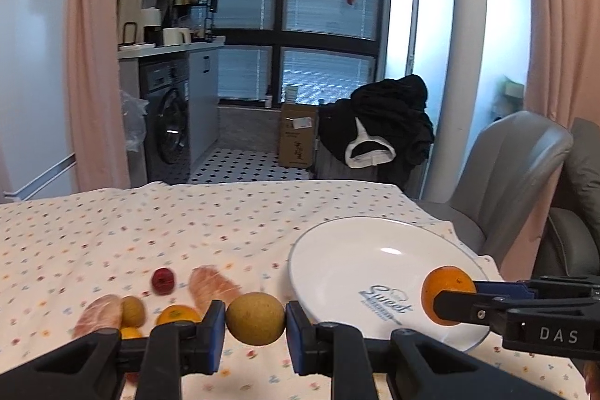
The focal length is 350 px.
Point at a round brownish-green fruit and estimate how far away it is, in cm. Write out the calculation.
Location: (256, 319)
Endpoints: (255, 292), (255, 346)
Size in the image = 346 - 292 = 54 px
Real size ≈ 2.4 cm
Depth = focal length × real size / size in the image = 350 × 2.4 / 54 = 15.6 cm
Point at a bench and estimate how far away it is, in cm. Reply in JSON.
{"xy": [27, 251], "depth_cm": 35.5}
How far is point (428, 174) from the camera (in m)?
1.26
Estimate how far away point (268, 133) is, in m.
2.72
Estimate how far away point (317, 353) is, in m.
0.10
